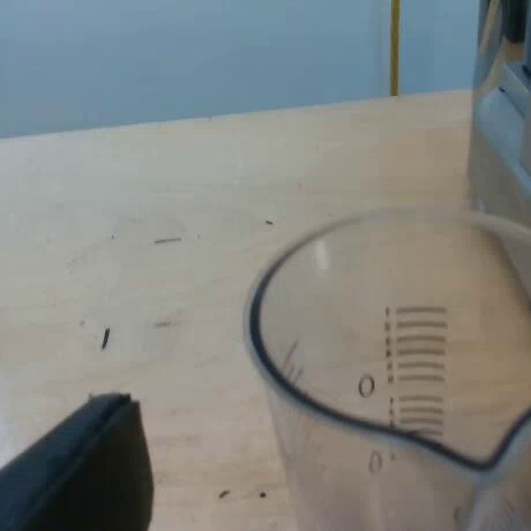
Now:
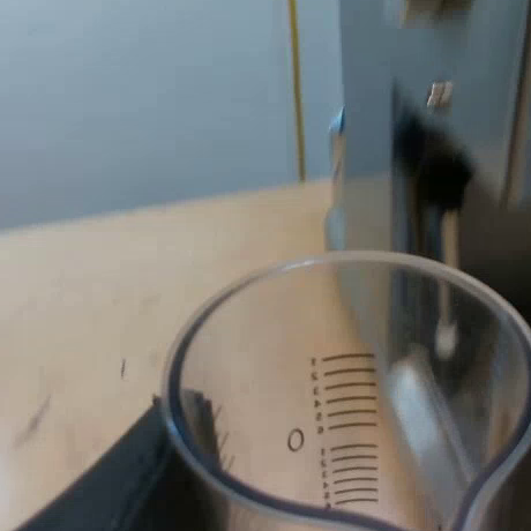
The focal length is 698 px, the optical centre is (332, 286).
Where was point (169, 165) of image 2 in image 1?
[233, 114]
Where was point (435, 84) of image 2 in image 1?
out of view
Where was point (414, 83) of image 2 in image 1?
out of view
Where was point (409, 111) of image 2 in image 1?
out of view
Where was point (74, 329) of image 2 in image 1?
[44, 275]
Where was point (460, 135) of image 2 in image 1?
out of view
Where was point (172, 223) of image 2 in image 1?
[223, 138]
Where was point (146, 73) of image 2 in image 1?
out of view
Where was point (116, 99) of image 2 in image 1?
[171, 23]
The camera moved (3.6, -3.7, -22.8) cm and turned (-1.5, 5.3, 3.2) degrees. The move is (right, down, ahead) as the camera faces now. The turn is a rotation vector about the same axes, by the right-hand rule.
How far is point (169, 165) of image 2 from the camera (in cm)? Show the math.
In image 1: (233, 114)
Lens distortion: small
Without the rotation = (233, 114) rotated by (1.5, -5.3, -3.2) degrees = (155, 99)
Disparity in y = 99 − 165 = -66 px
Pixels from centre = 99 − 286 = -187 px
Depth = (focal length × move down − pixels from centre × move ahead) / disparity = (698 × (-3.7) − (-187) × (-22.8)) / (-66) = (-2582.6 − 4263.6) / (-66) = -6846.2 / (-66) = 103.7 cm
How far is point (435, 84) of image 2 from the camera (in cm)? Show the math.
In image 1: out of view, so can't triangulate
Estimated depth ≈ 27.1 cm
